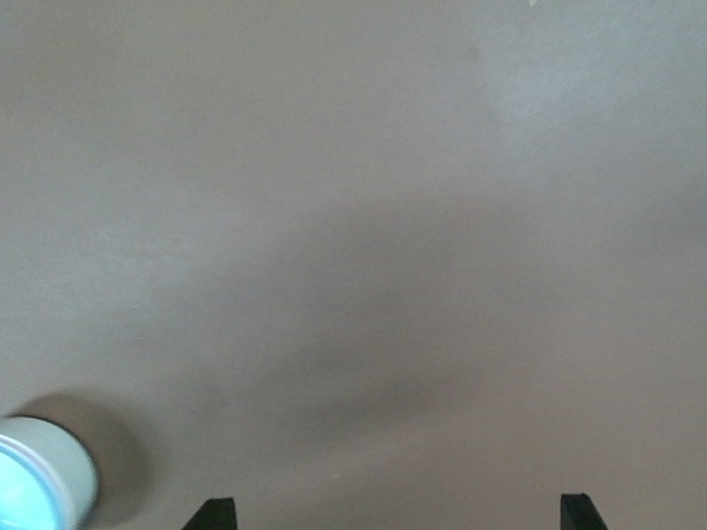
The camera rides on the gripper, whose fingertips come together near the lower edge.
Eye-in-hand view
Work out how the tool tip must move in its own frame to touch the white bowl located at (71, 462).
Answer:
Left 10.2 inches, down 3.4 inches, forward 9.3 inches
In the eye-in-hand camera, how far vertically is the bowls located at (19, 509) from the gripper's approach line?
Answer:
Down 4.6 inches
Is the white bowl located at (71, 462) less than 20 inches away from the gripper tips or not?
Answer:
Yes
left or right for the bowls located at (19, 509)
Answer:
Left
